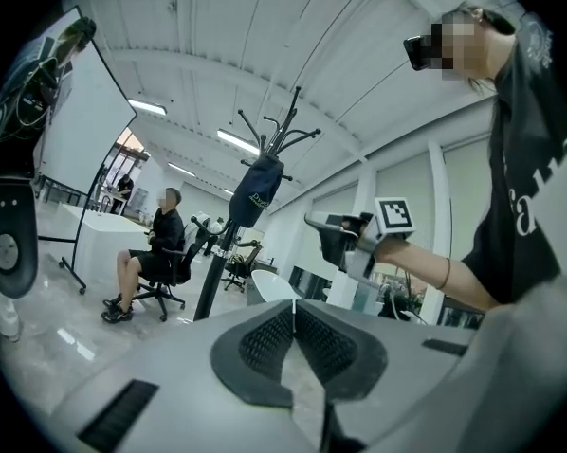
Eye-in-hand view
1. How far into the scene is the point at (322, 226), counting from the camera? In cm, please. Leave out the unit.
25.6
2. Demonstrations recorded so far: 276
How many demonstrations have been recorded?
276 demonstrations
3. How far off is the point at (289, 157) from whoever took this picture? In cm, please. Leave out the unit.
284.5
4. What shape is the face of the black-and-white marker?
Roughly square
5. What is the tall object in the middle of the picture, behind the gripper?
It is a black coat stand with a dark blue item hanging on it.
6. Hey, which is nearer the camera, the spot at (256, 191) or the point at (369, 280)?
point at (369, 280)
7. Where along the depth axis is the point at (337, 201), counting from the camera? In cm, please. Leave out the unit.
265.7
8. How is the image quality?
The image is a little soft, with strong fisheye distortion and dark corners.
